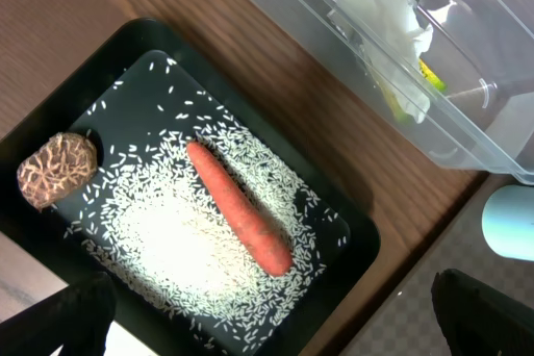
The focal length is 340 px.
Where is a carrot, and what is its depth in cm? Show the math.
Location: (259, 237)
Opposite edges: (189, 142), (285, 272)
Size in the image = sqrt((285 - 189)^2 + (272 - 142)^2) = 162 px
Physical size ≈ 13.5 cm
Distance = focal length * physical size / size in the image = 340 * 13.5 / 162 = 28.3 cm
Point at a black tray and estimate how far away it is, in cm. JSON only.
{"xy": [35, 230], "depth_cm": 26.5}
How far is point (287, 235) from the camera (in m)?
0.311
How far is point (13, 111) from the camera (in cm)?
26.9
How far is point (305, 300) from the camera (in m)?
0.312
